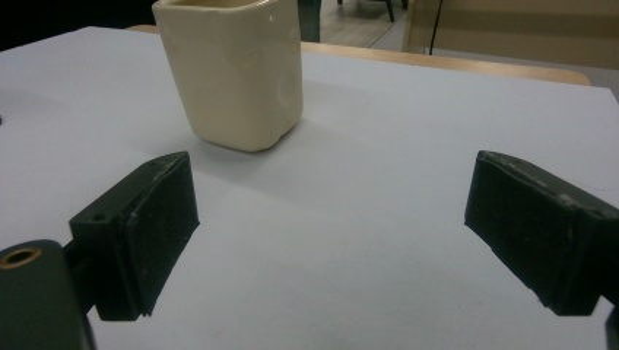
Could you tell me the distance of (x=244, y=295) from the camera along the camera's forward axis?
6.42 inches

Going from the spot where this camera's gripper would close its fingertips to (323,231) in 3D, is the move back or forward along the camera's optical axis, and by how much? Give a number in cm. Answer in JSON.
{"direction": "forward", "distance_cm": 8.1}

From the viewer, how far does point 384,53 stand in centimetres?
48.7

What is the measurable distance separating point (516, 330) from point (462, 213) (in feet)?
0.234

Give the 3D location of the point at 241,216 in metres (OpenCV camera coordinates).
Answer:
(-0.044, 0.027, 0.207)

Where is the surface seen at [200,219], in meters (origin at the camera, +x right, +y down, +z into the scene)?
(-0.070, 0.029, 0.206)

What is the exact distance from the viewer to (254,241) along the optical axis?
0.190 metres

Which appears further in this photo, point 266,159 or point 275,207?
point 266,159

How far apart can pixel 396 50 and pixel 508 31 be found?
119.6cm

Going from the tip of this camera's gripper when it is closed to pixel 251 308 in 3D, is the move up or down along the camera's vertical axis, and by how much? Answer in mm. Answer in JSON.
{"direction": "down", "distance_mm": 60}

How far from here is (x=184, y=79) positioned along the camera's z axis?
22.9 cm

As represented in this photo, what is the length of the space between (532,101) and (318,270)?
0.279 metres

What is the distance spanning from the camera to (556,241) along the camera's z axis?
0.069 meters

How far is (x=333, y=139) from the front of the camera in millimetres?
271

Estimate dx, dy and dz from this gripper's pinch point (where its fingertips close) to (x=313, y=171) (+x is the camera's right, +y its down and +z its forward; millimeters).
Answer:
(-6, -9, 125)

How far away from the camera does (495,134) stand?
26.4 centimetres

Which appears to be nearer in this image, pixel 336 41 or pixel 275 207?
pixel 275 207

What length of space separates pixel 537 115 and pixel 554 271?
274 mm

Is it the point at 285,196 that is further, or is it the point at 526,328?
the point at 285,196

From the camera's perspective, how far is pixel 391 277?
6.49 inches

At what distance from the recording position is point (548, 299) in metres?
0.072

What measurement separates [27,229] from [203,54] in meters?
0.162

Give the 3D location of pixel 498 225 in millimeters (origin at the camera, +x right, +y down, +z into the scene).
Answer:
(52, 14, 86)

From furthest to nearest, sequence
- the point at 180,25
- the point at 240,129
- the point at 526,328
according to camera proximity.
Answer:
the point at 240,129, the point at 180,25, the point at 526,328

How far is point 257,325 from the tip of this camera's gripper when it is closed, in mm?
82

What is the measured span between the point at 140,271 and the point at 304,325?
10.1 centimetres

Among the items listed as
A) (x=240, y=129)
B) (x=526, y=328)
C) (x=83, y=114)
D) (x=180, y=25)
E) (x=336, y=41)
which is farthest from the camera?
(x=336, y=41)
